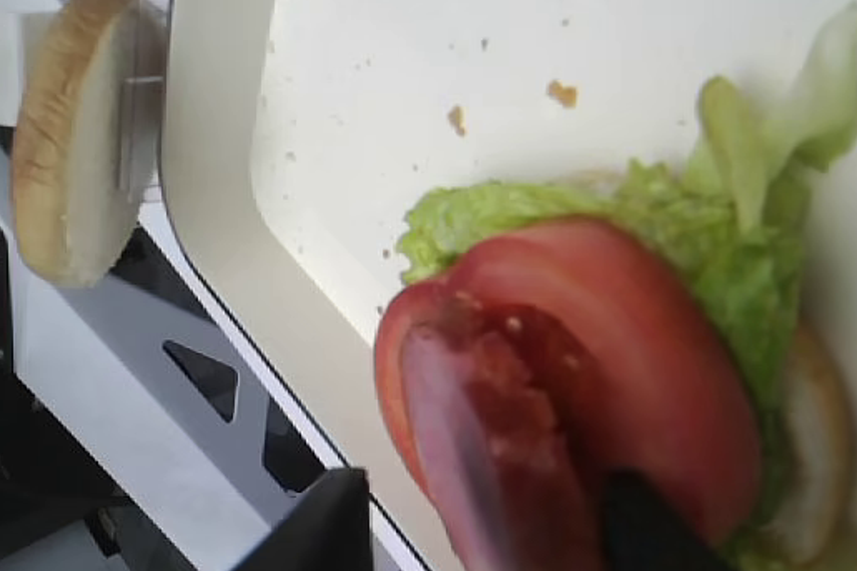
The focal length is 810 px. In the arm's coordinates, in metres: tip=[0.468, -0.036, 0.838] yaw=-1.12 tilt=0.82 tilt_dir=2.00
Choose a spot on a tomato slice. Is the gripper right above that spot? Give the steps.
Tomato slice: pixel (649, 350)
Spot straight below the gripper: (710, 404)
Gap right in the picture ~ 0.011 m (measured in the arm's xy plane; from this camera angle, the point appears left of the landing spot)
Gap up in the picture ~ 0.027 m
Picture right, in the arm's axes = (cos(yaw), sin(yaw)) = (cos(-1.12), sin(-1.12)) = (0.436, -0.900)
Picture up, in the arm's axes = (-sin(yaw), cos(yaw)) = (0.900, 0.436)
Move = gap right * picture right + gap up * picture up = 0.011 * (0.436, -0.900) + 0.027 * (0.900, 0.436) = (0.029, 0.002) m
Target = tip + move = (0.468, -0.036) + (0.029, 0.002) = (0.497, -0.034) m
Distance to move = sqrt(0.029**2 + 0.002**2) = 0.029 m
Lined up (within 0.02 m)? 0.029 >= 0.02, so no
